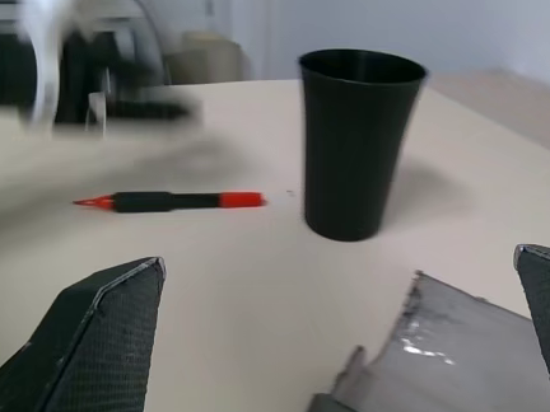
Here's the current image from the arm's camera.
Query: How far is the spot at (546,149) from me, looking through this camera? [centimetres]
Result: Roughly 51.3 centimetres.
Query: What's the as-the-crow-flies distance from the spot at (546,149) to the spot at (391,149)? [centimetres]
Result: I get 28.1 centimetres.
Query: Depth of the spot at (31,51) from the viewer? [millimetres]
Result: Depth: 311 millimetres.
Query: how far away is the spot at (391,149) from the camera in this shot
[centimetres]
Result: About 32.3 centimetres.
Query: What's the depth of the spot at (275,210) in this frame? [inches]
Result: It's about 15.0 inches away.
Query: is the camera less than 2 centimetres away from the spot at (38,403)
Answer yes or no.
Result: no
